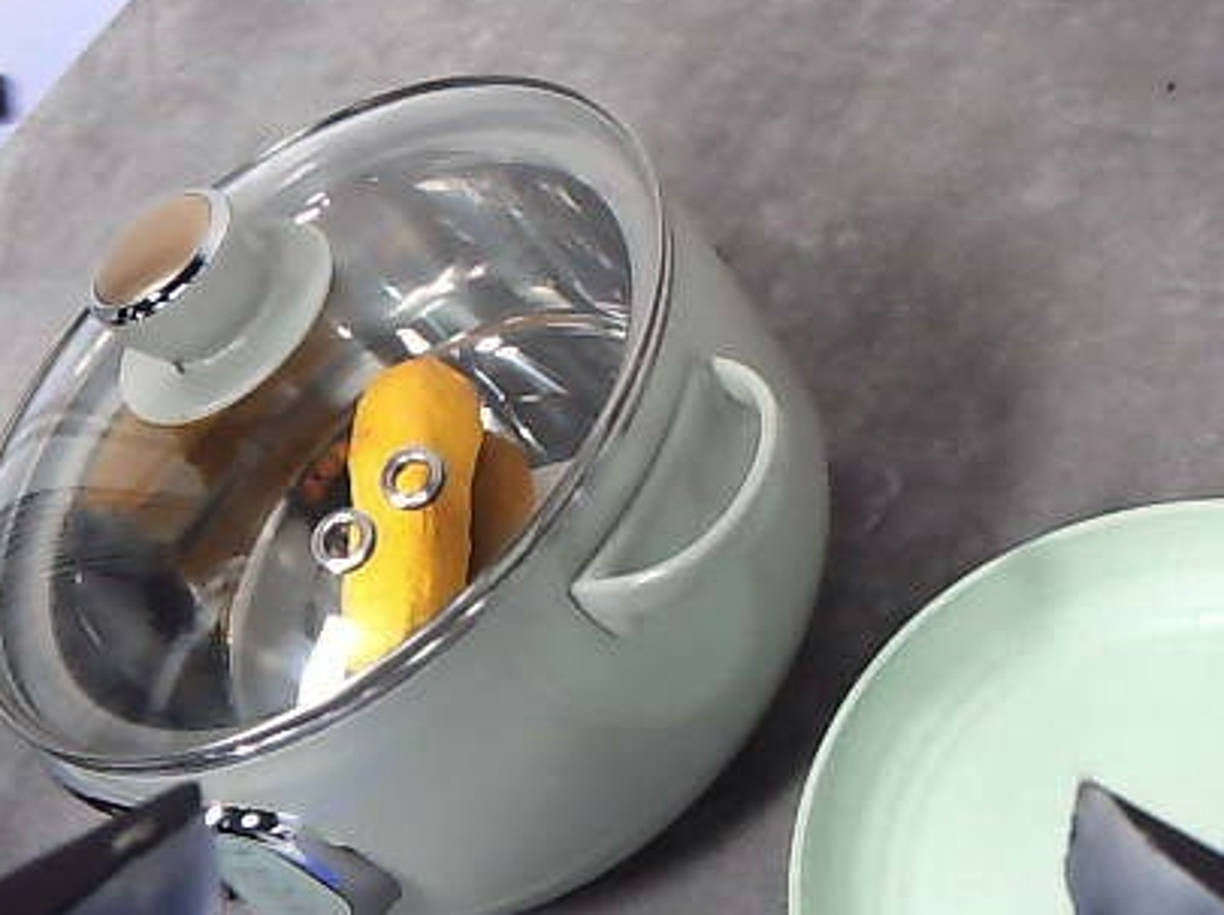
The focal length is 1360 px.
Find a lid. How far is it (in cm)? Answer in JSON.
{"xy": [340, 375], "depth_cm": 48.7}
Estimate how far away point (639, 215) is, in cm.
37.4
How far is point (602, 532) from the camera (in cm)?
32.8
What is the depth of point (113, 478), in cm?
45.2
